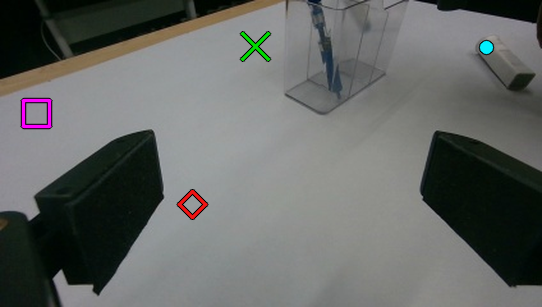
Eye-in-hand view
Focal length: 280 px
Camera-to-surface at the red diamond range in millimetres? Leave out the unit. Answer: 208
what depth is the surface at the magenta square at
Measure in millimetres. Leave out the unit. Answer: 295
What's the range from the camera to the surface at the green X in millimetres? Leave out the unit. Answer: 402
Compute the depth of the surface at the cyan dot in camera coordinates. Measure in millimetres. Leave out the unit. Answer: 348
